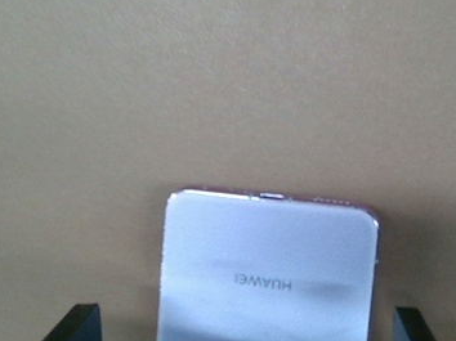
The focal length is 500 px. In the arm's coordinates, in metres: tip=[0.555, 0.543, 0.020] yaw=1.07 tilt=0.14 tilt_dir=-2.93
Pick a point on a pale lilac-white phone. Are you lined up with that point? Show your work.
Pale lilac-white phone: pixel (264, 322)
Where the gripper would land: (254, 312)
Offset right in the picture: about 0.003 m
Offset up in the picture: about -0.004 m
Picture right, in the arm's axes = (cos(yaw), sin(yaw)) = (cos(1.07), sin(1.07)) = (0.480, 0.877)
Picture up, in the arm's axes = (-sin(yaw), cos(yaw)) = (-0.877, 0.480)
Move = offset right * picture right + offset up * picture up = 0.003 * (0.480, 0.877) + (-0.004) * (-0.877, 0.480) = (0.005, 0.001) m
Target = tip + move = (0.555, 0.543) + (0.005, 0.001) = (0.560, 0.544) m
Length of the move = sqrt(0.005^2 + 0.001^2) = 0.005 m
Lined up (within 0.02 m)? 0.005 < 0.02, so yes
